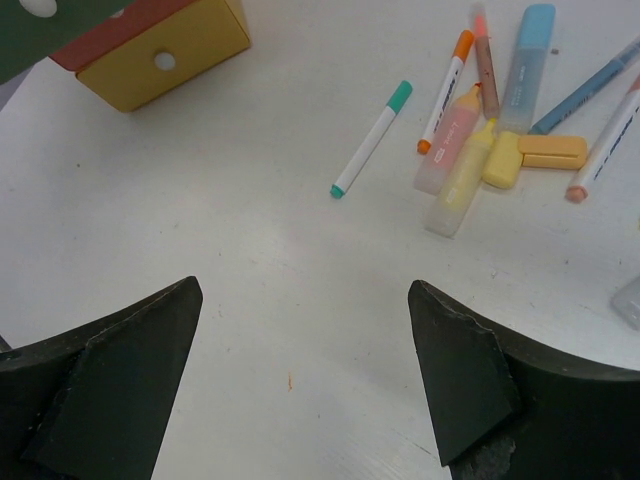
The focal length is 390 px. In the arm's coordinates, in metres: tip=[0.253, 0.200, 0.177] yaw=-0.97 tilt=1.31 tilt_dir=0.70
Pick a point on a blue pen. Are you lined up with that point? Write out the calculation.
Blue pen: at (625, 59)
Spot straight below the gripper: (387, 350)
Offset right in the image ≈ 0.196 m
Offset up in the image ≈ 0.204 m
Image right, in the arm's axes = (cos(yaw), sin(yaw)) = (cos(-0.97), sin(-0.97)) = (0.565, -0.825)
Image up, in the arm's axes = (-sin(yaw), cos(yaw)) = (0.825, 0.565)
Move = offset right * image right + offset up * image up = 0.196 * (0.565, -0.825) + 0.204 * (0.825, 0.565) = (0.279, -0.046) m
New position = tip + move = (0.253, 0.200) + (0.279, -0.046) = (0.532, 0.154) m
Length of the move = sqrt(0.279^2 + (-0.046)^2) = 0.283 m
Lined up (within 0.02 m)? 0.283 >= 0.02, so no
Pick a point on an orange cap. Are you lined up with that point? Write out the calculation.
Orange cap: at (465, 42)
Spot straight below the gripper: (387, 350)
Offset right in the image ≈ 0.090 m
Offset up in the image ≈ 0.257 m
Image right, in the arm's axes = (cos(yaw), sin(yaw)) = (cos(-0.97), sin(-0.97)) = (0.565, -0.825)
Image up, in the arm's axes = (-sin(yaw), cos(yaw)) = (0.825, 0.565)
Move = offset right * image right + offset up * image up = 0.090 * (0.565, -0.825) + 0.257 * (0.825, 0.565) = (0.263, 0.071) m
New position = tip + move = (0.253, 0.200) + (0.263, 0.071) = (0.516, 0.271) m
Length of the move = sqrt(0.263^2 + 0.071^2) = 0.272 m
Lined up (within 0.02 m)? 0.272 >= 0.02, so no
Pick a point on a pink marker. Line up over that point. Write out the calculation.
Pink marker: at (461, 117)
Spot straight below the gripper: (387, 350)
Offset right in the image ≈ 0.076 m
Offset up in the image ≈ 0.176 m
Image right, in the arm's axes = (cos(yaw), sin(yaw)) = (cos(-0.97), sin(-0.97)) = (0.565, -0.825)
Image up, in the arm's axes = (-sin(yaw), cos(yaw)) = (0.825, 0.565)
Move = offset right * image right + offset up * image up = 0.076 * (0.565, -0.825) + 0.176 * (0.825, 0.565) = (0.188, 0.037) m
New position = tip + move = (0.253, 0.200) + (0.188, 0.037) = (0.441, 0.237) m
Length of the move = sqrt(0.188^2 + 0.037^2) = 0.192 m
Lined up before moving (within 0.02 m)? 0.192 >= 0.02, so no
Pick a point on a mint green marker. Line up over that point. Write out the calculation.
Mint green marker: at (396, 102)
Spot straight below the gripper: (387, 350)
Offset right in the image ≈ 0.025 m
Offset up in the image ≈ 0.211 m
Image right, in the arm's axes = (cos(yaw), sin(yaw)) = (cos(-0.97), sin(-0.97)) = (0.565, -0.825)
Image up, in the arm's axes = (-sin(yaw), cos(yaw)) = (0.825, 0.565)
Move = offset right * image right + offset up * image up = 0.025 * (0.565, -0.825) + 0.211 * (0.825, 0.565) = (0.188, 0.099) m
New position = tip + move = (0.253, 0.200) + (0.188, 0.099) = (0.441, 0.299) m
Length of the move = sqrt(0.188^2 + 0.099^2) = 0.212 m
Lined up before moving (within 0.02 m)? 0.212 >= 0.02, so no
